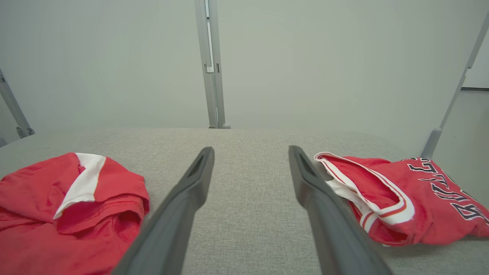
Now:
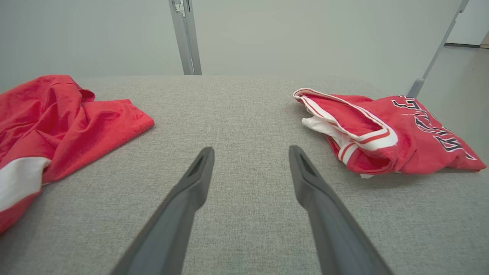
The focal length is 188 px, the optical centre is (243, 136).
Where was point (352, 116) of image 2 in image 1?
[370, 181]
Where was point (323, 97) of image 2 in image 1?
[341, 160]
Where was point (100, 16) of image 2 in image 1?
[142, 74]
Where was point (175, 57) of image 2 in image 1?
[203, 108]
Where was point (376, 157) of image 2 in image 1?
[394, 230]
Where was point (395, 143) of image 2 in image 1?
[411, 217]
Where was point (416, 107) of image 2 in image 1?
[432, 170]
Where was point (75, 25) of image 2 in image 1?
[121, 81]
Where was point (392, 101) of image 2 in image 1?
[408, 165]
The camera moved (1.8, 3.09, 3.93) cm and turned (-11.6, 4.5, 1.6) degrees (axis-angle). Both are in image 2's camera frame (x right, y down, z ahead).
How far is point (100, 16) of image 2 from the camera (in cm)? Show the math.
In image 1: (142, 74)
Lens distortion: too large to triangulate
Depth: about 63.8 cm
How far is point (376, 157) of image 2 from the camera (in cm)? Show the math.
In image 1: (394, 230)
Lens distortion: too large to triangulate
Depth: about 16.1 cm
